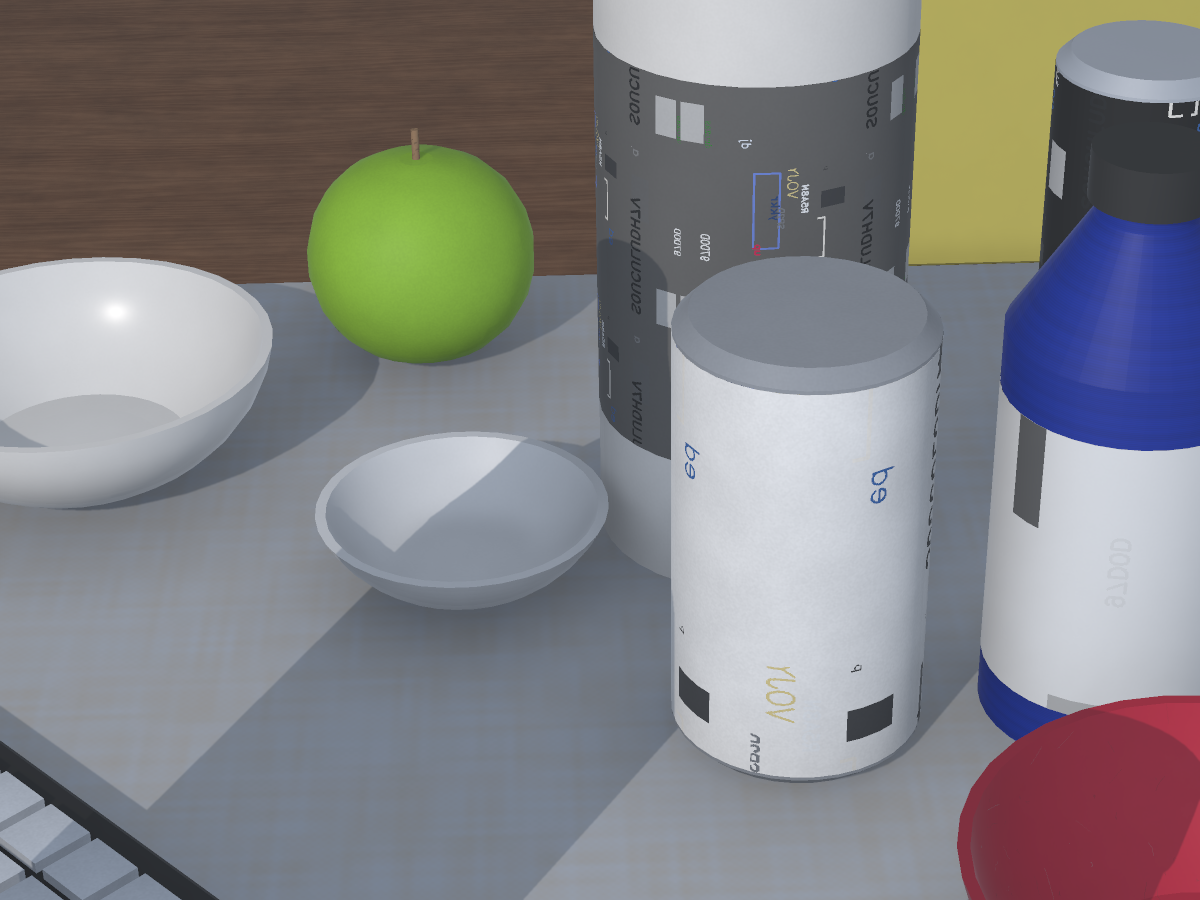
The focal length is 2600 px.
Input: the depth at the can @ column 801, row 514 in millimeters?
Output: Close to 621mm.
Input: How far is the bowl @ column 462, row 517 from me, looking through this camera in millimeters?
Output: The depth is 772mm.
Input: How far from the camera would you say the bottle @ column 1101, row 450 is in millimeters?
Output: 624mm.
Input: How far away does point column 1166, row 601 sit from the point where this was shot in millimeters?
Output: The camera is 645mm from point column 1166, row 601.
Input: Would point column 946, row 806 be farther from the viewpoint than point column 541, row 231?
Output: no
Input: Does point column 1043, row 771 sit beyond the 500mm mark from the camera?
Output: yes
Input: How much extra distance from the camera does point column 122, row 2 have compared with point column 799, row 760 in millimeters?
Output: It's 2591mm farther away.
